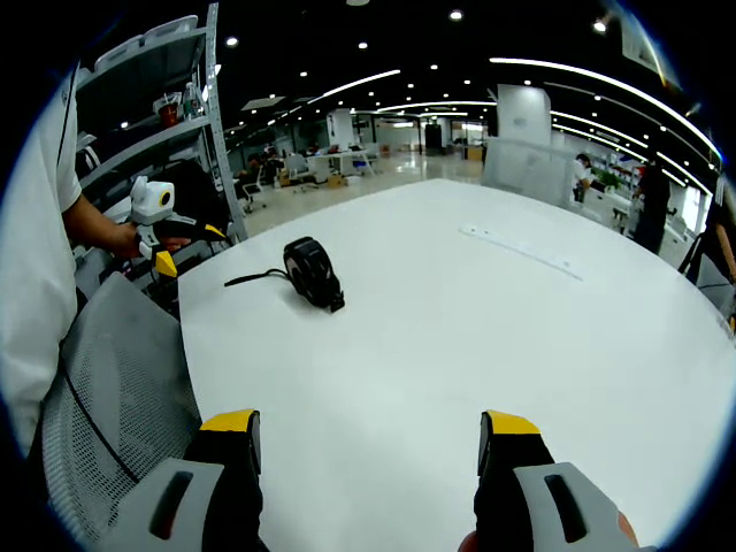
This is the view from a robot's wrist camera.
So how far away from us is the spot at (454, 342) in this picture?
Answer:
25.3 cm
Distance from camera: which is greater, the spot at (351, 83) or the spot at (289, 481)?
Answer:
the spot at (351, 83)
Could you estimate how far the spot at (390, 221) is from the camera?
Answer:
57.8 cm
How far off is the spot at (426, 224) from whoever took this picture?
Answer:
52.4 cm
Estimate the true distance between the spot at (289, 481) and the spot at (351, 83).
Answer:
613.9 cm
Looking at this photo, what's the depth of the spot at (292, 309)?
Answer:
34.4 cm
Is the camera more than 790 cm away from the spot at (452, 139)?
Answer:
no
